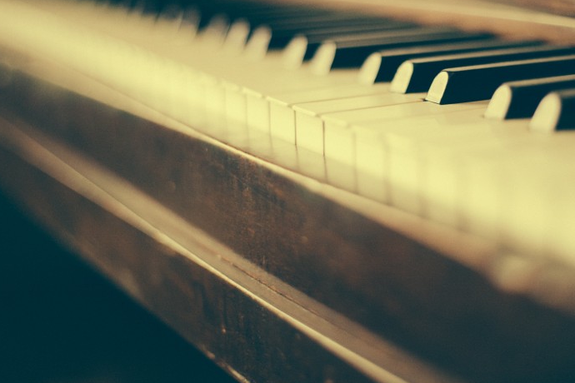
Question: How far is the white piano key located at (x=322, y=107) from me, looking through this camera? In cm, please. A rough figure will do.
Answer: ~41 cm.

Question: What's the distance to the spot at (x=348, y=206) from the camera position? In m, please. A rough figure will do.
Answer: ~0.38 m.

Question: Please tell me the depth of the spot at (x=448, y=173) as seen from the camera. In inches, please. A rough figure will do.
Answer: ~14 in.

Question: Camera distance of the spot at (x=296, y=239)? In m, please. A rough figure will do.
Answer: ~0.41 m.

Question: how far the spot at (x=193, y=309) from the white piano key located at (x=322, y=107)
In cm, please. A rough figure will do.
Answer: ~14 cm.

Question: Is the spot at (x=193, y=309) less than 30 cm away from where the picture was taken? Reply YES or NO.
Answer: NO.

